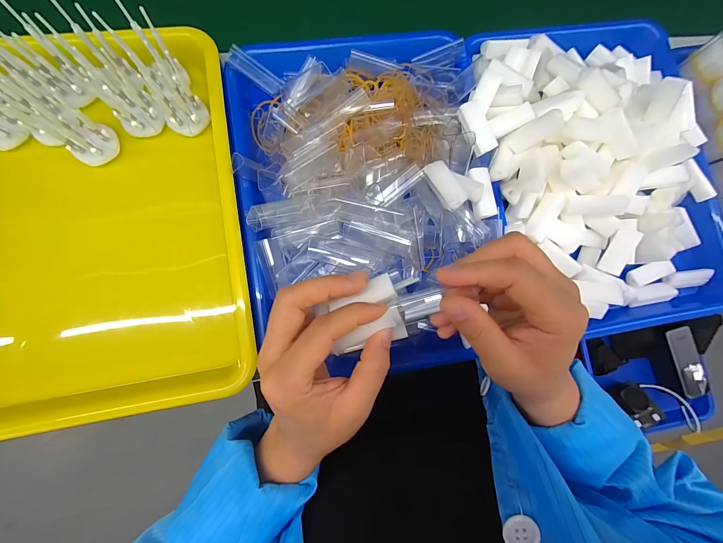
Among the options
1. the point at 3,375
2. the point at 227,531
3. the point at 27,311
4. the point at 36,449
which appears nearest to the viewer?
the point at 227,531

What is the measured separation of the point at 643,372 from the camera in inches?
24.51

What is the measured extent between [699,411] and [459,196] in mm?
753

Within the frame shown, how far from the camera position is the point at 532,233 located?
30.6 centimetres

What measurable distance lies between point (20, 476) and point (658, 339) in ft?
6.604

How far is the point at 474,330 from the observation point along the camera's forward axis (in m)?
0.182

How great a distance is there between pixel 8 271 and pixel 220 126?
0.810ft

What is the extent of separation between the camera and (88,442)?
1335mm

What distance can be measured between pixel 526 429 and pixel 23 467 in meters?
1.755

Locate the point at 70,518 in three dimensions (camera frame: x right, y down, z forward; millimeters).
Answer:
(-1232, 1046, 1347)

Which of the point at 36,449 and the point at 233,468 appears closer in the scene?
the point at 233,468

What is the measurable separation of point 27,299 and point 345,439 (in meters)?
0.349

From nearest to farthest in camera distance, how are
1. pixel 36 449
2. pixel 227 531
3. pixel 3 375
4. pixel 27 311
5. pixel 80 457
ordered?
pixel 227 531 → pixel 3 375 → pixel 27 311 → pixel 36 449 → pixel 80 457

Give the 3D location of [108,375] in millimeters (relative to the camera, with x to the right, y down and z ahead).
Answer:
(-304, 125, 381)

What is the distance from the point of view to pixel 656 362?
612 millimetres

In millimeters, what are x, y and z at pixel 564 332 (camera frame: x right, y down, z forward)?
(111, 33, 172)

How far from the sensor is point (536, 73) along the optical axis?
13.12 inches

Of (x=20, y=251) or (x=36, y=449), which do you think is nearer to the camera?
(x=20, y=251)

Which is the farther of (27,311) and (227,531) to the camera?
(27,311)

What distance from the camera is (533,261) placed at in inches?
7.19

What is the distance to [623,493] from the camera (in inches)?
8.96

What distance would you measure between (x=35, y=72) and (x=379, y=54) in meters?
0.305

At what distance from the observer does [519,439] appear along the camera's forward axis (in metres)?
0.217
